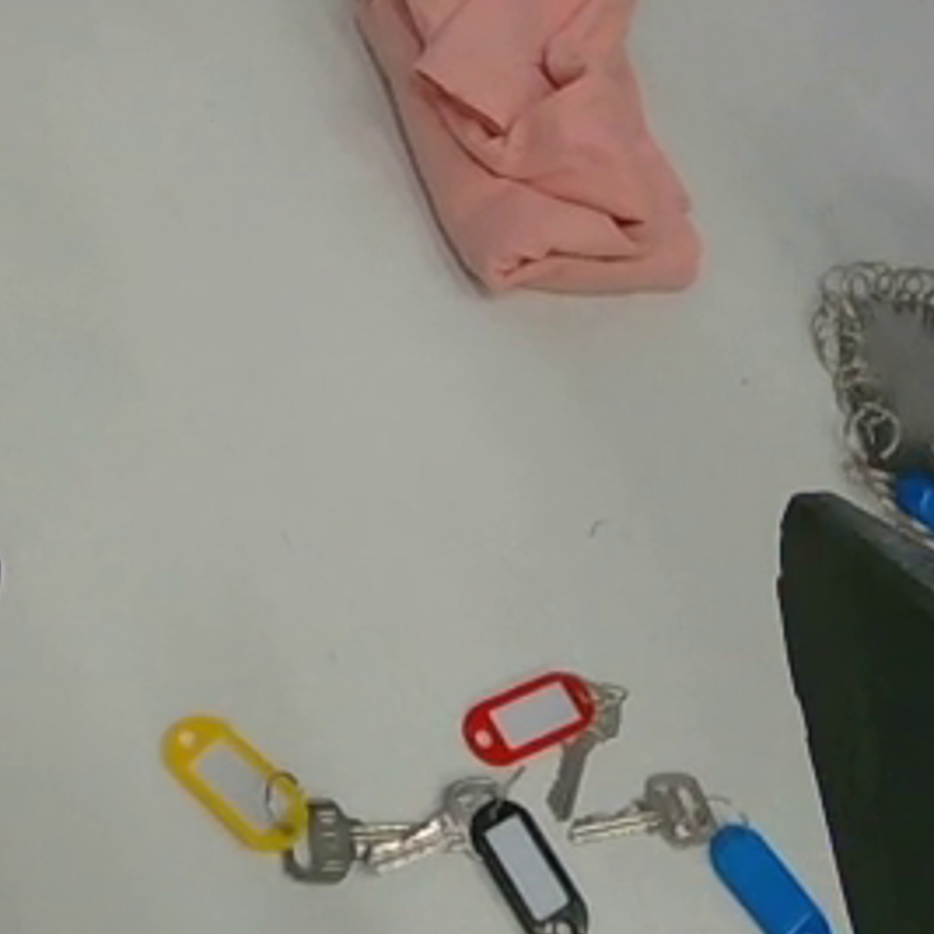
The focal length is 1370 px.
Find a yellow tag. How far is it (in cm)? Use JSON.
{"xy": [257, 799], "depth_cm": 39.7}
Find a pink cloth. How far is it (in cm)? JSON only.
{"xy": [498, 40], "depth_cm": 60.3}
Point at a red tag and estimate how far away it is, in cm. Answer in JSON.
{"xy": [543, 711], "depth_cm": 44.7}
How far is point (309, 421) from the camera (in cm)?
49.7
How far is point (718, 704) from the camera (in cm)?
47.6
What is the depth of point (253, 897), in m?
0.379
